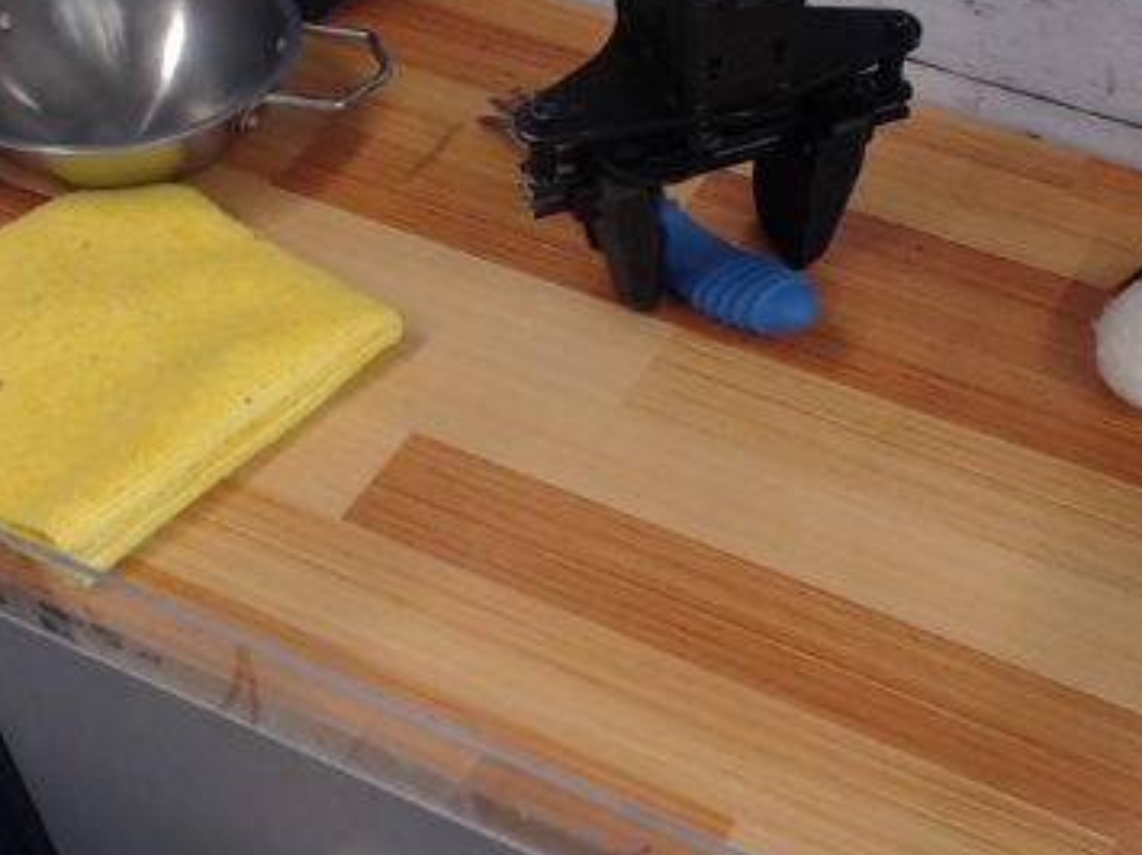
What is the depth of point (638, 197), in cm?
45.9
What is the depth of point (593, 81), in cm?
45.5
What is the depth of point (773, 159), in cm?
50.5
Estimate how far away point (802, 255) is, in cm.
50.9
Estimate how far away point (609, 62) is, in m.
0.459
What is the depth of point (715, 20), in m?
0.430
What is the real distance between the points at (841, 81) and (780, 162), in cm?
3.2
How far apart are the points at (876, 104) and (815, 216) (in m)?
0.032
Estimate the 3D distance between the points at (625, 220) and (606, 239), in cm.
0.7
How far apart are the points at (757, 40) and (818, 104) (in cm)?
4.2
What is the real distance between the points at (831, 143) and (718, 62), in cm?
4.6
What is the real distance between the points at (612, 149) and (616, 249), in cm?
2.6
